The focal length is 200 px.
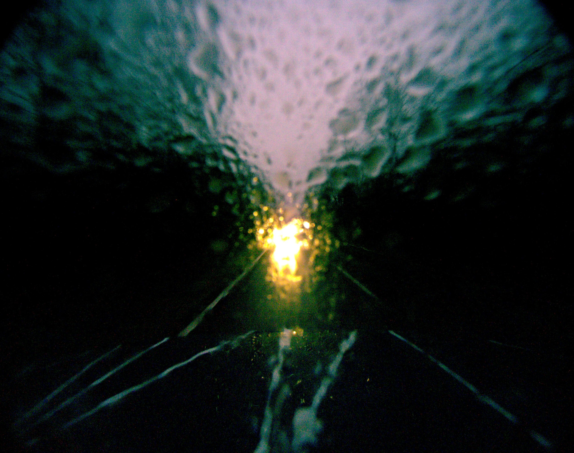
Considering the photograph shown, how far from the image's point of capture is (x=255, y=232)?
5031 cm

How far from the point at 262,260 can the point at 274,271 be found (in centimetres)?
258

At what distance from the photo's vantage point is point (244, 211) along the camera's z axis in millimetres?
45503

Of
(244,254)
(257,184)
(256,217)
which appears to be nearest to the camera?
(244,254)

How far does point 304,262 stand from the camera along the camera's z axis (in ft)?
30.1

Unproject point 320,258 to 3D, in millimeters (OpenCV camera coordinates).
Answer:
(1660, 1507, 10246)

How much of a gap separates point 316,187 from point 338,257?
63.3m

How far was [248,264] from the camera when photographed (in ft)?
30.7

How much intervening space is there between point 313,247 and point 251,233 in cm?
3181

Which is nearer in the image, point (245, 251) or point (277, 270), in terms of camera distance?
point (277, 270)

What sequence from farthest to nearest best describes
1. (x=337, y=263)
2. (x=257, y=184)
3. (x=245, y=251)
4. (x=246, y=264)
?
(x=257, y=184) > (x=245, y=251) > (x=246, y=264) > (x=337, y=263)

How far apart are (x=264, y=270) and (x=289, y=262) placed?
1.89 meters

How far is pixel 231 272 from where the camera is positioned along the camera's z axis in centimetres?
812

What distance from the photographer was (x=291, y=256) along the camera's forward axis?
11032mm

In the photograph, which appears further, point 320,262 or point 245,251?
point 245,251

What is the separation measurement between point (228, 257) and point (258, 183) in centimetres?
4993

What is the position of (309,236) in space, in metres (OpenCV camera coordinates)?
(3.37, 1.21, 31.47)

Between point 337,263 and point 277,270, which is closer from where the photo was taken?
point 277,270

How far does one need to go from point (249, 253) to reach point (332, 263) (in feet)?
22.7

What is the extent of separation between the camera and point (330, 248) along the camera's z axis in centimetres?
1443

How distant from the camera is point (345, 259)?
396 inches

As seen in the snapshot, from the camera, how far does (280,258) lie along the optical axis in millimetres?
10562

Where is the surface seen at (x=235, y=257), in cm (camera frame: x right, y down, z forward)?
(-315, 173, 1215)
